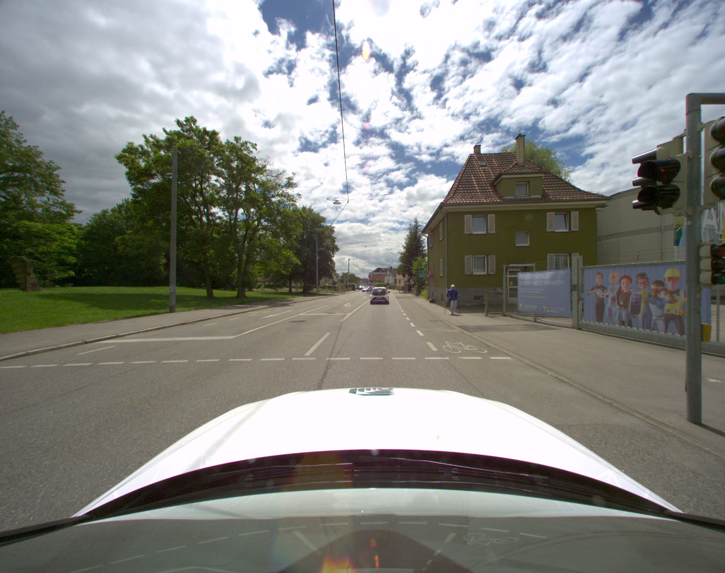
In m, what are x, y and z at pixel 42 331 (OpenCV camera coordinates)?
(-11.69, 1.65, 9.74)

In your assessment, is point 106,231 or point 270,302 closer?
point 270,302

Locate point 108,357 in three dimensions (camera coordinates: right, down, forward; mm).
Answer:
(-6094, 1699, 6387)

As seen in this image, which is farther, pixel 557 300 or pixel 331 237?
pixel 331 237

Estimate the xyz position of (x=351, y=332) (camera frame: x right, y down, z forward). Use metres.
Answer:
(-0.53, 1.57, 9.11)

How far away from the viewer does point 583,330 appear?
8.57 m

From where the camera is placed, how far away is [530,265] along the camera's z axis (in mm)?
17386

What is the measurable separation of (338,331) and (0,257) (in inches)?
2086

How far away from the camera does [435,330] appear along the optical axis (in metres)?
9.49

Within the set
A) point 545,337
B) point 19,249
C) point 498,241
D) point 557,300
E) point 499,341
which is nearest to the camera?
point 499,341

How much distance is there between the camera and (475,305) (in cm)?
1810

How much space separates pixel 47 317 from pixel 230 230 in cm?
1772

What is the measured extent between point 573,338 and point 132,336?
46.5 ft

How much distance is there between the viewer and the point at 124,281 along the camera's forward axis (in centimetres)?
4212

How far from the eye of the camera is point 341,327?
10229mm

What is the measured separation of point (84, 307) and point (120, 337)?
1049 centimetres

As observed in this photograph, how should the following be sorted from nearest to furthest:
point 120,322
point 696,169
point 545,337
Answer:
point 696,169 → point 545,337 → point 120,322

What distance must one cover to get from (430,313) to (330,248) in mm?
38772

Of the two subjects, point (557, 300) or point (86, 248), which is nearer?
point (557, 300)

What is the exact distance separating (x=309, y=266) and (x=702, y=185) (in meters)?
46.7

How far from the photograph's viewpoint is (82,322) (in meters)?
11.5

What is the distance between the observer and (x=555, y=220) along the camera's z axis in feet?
59.0

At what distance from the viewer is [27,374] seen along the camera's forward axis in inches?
202
